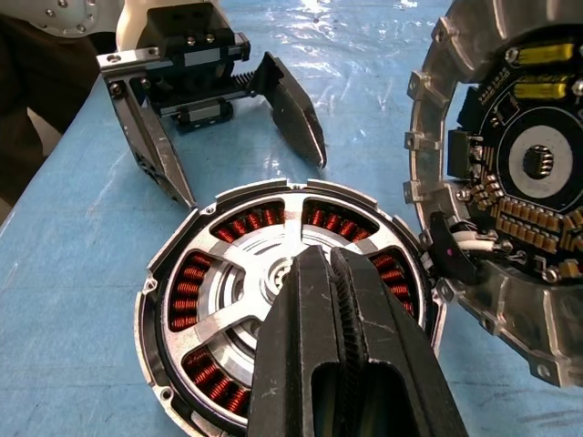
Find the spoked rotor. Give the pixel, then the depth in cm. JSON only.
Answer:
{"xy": [229, 309], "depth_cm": 11.6}

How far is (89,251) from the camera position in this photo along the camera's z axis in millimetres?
155

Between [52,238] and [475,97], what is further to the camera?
[52,238]

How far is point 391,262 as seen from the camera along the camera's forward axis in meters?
0.125

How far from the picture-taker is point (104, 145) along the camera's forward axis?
0.645 feet

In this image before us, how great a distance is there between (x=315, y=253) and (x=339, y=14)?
274mm

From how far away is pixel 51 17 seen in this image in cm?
21.5

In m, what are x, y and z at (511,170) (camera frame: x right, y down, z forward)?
(0.059, -0.013, 0.094)

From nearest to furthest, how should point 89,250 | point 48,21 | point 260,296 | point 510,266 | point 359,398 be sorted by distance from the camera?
point 359,398, point 510,266, point 260,296, point 89,250, point 48,21

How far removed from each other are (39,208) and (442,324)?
0.593 feet

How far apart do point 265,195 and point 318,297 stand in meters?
0.076

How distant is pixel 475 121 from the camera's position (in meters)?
0.104

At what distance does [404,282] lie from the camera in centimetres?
12.2

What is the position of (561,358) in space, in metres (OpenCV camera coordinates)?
(0.062, 0.031, 0.081)

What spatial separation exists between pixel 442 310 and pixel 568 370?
3.7 centimetres

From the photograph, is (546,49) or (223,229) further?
(223,229)

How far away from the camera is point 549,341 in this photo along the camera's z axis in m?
0.082

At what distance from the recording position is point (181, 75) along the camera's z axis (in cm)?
18.1
